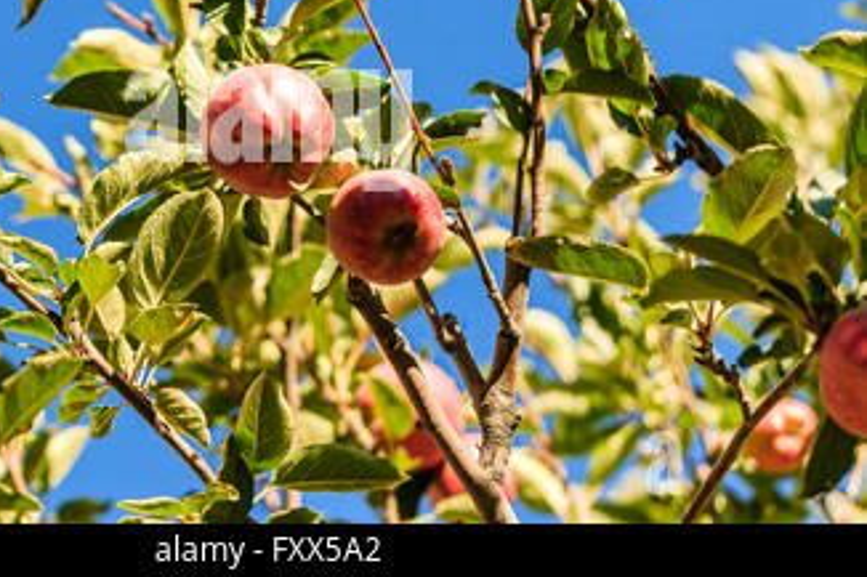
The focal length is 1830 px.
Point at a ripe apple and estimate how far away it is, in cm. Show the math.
Position in the image: (267, 131)
Edge pixels: (253, 195), (277, 65)
Size in pixels = sqrt((277 - 253)^2 + (195 - 65)^2) = 132 px
True size ≈ 7.1 cm
Distance = focal length * true size / size in pixels = 1830 * 7.1 / 132 = 98.4 cm
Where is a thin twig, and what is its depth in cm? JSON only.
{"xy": [413, 115], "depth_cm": 93.0}
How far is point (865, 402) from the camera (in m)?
0.857
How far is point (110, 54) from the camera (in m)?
1.295
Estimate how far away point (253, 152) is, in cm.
97.2
